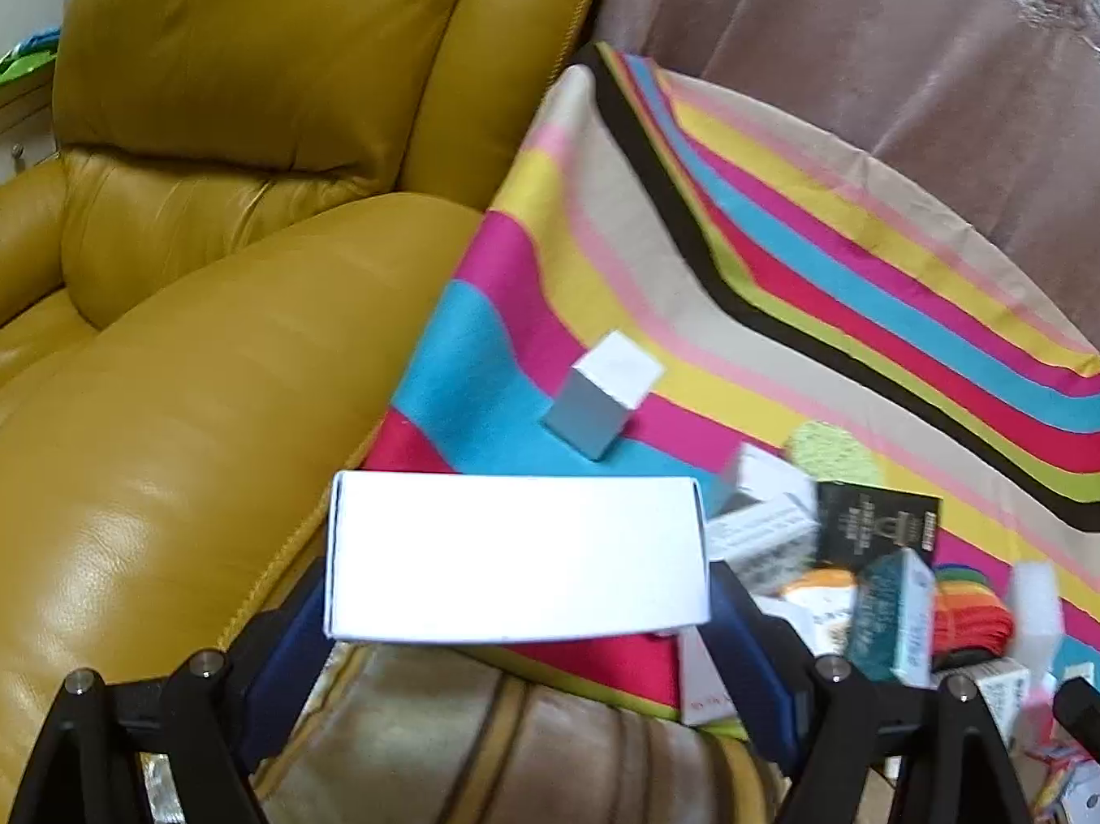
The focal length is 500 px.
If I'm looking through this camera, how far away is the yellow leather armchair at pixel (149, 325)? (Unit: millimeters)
Looks like 200 mm.
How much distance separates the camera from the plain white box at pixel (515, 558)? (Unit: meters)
The camera is 0.097 m from the plain white box at pixel (515, 558).
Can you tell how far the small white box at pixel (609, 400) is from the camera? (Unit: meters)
I'd estimate 0.216 m.
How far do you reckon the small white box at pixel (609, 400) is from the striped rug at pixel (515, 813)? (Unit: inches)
Straight line: 6.5 in.
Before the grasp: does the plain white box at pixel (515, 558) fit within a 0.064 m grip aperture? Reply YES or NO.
YES
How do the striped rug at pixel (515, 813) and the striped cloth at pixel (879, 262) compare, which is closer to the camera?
The striped rug is closest.
